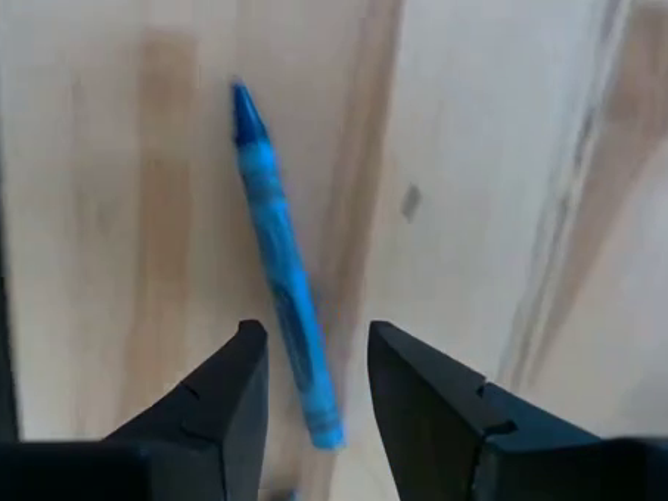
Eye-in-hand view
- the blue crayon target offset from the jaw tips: left by 0.8 cm, up by 1.0 cm, forward by 1.0 cm
